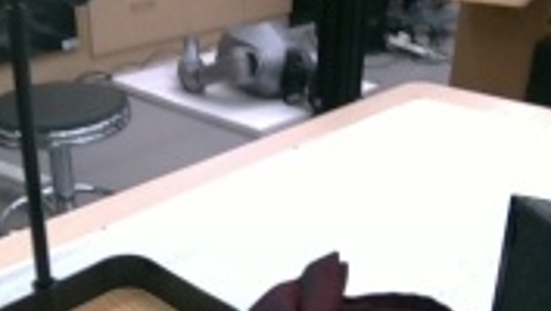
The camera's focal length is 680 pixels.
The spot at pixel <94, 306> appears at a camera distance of 1 ft.
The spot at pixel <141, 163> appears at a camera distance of 7 ft.
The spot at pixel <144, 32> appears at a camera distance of 10 ft.
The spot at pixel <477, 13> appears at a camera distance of 8 ft.
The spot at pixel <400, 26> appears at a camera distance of 12 ft.
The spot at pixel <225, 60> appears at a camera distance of 9 ft.
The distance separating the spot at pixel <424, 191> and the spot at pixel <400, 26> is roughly 11 ft.
